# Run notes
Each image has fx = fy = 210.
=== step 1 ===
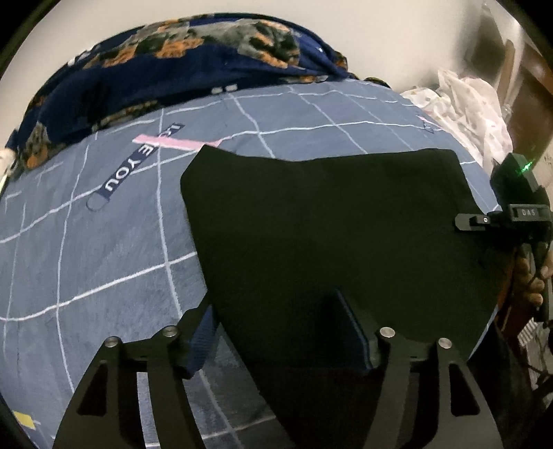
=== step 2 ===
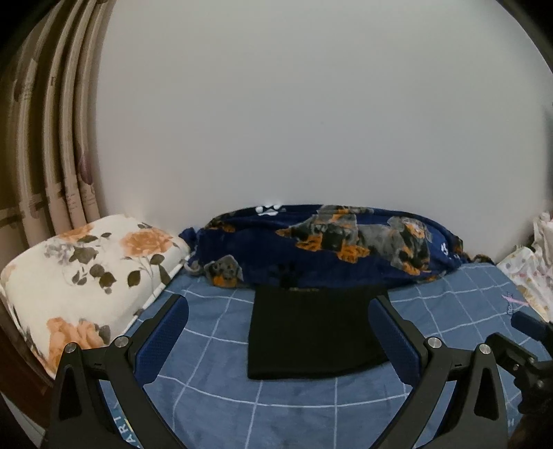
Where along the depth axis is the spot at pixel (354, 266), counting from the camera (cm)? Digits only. 46.8
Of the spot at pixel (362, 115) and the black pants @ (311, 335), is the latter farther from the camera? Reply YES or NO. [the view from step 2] NO
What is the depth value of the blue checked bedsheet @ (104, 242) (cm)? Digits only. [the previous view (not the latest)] 13.9
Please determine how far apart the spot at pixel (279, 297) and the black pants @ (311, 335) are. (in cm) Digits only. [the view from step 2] 12.2
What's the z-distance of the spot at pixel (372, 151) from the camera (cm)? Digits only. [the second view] 53.6
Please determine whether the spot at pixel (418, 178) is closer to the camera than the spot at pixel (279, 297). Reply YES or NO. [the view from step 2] NO
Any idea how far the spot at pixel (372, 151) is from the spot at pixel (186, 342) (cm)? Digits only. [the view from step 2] 66.8
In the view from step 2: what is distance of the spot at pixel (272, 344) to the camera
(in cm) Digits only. 33.8
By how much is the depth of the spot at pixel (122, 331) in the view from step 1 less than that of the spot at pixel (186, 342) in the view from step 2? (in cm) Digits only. 24.9
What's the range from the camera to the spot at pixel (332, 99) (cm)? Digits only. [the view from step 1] 33.5
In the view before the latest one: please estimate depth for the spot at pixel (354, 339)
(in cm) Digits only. 8.1
